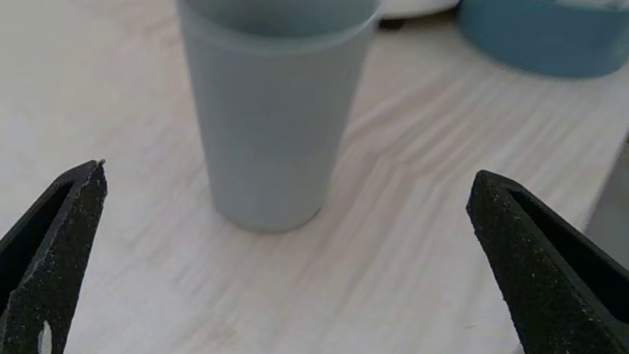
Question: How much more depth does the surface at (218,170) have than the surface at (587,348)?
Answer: 16.1 cm

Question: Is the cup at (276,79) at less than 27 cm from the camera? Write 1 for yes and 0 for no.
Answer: 1

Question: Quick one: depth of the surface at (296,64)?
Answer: 19.0 cm

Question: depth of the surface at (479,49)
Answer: 39.3 cm

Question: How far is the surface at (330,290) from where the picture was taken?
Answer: 25.2 cm

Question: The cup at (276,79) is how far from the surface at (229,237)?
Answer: 10.5 cm

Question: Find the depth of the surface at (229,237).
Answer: 26.8 cm

